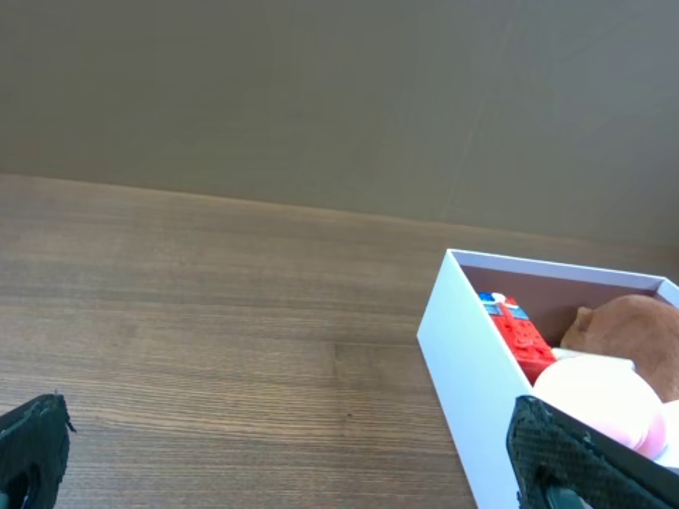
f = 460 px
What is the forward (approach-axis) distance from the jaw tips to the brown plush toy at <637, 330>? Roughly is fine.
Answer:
20 cm
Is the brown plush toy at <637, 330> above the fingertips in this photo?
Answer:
yes
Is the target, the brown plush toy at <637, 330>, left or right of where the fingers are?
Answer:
right
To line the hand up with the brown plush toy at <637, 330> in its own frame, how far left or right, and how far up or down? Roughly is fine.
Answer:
right: 25 cm / down: 12 cm
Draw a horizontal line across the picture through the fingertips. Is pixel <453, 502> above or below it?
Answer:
below
